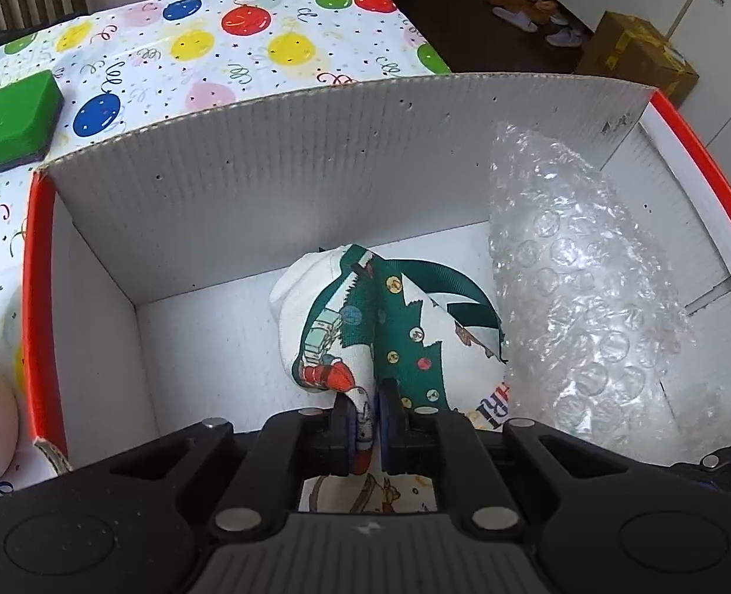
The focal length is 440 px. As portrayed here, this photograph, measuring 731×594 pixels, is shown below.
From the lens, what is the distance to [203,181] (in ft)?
0.462

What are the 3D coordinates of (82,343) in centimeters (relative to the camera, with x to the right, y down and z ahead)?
(-8.6, 1.5, 11.4)

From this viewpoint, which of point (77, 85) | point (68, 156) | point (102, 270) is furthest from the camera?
point (77, 85)

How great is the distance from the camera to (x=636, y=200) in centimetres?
20.2

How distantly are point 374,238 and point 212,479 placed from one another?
158mm

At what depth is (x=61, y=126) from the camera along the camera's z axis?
0.781 ft

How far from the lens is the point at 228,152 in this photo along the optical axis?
0.440 feet

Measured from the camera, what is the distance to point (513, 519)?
5.6 cm

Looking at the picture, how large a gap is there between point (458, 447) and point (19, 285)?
0.240 m

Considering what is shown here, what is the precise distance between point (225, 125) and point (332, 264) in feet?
0.197

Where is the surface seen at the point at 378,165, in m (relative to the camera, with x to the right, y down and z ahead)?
(0.005, -0.051, 0.166)

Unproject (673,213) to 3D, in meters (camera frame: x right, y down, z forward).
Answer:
(0.155, -0.041, 0.178)

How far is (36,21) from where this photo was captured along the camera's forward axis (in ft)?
2.096

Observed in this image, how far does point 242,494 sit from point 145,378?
0.141m

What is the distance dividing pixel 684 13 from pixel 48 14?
195.2 centimetres

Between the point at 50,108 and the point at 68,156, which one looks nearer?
the point at 68,156

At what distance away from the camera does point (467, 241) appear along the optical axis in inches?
9.15

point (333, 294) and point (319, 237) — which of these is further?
point (319, 237)

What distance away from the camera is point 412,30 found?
323mm

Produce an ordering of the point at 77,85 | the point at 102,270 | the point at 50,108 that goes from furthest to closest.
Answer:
the point at 77,85
the point at 50,108
the point at 102,270

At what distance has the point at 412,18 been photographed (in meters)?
1.561

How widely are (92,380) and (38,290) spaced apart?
3.4cm

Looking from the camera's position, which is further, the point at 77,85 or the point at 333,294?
the point at 77,85
